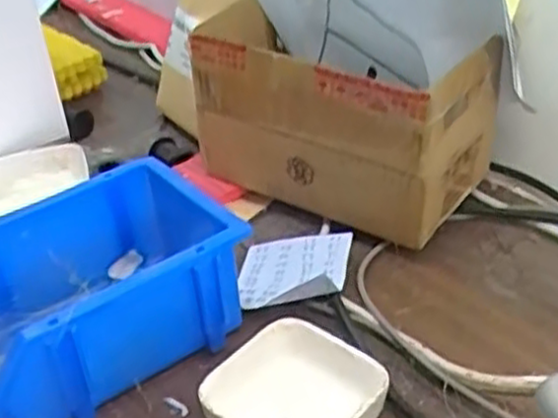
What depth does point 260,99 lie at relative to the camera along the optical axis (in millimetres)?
552

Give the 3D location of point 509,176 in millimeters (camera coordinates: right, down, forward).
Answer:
(185, -26, 618)

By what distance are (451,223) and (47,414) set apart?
311mm

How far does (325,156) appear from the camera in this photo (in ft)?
1.772

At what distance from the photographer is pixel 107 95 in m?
0.819

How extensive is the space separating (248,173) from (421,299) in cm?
16.7

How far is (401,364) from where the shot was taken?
46.8 cm

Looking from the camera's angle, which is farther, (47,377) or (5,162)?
(5,162)

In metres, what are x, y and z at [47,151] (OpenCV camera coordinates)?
(-0.197, -0.049, 0.665)

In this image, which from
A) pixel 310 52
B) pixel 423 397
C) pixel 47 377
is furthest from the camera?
pixel 310 52

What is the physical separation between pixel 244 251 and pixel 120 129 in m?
0.320

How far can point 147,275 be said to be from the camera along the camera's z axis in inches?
16.65

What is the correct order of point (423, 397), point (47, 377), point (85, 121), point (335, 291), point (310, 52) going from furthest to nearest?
1. point (85, 121)
2. point (310, 52)
3. point (335, 291)
4. point (423, 397)
5. point (47, 377)

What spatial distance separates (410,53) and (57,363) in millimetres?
306

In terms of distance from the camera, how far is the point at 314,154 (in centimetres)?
54.5

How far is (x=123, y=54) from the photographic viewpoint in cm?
92.7

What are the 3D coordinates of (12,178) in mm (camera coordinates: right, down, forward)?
(-229, -26, 668)

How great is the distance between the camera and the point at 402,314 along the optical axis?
0.507 metres

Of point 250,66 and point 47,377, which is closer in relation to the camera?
point 47,377

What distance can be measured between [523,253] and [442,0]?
0.618ft

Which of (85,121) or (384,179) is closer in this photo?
(384,179)

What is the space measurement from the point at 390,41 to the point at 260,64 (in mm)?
92

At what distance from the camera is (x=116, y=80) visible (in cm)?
83.2
